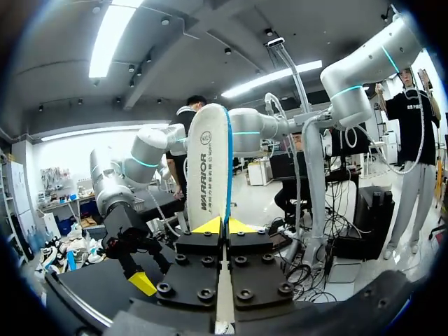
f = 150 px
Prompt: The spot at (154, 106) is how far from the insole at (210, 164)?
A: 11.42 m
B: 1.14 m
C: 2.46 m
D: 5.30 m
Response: D

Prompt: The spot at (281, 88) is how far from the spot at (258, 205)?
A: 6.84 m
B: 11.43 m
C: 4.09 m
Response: C

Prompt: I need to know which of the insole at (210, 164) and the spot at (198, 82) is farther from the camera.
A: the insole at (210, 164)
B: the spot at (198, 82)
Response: B

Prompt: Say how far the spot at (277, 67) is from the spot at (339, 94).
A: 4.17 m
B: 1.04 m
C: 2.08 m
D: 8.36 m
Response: A

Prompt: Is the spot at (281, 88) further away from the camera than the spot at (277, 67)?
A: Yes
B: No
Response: A

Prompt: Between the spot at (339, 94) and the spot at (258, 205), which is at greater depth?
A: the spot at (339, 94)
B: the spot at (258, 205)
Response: B

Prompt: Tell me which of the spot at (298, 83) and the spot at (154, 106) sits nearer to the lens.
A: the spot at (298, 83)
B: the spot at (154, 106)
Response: A

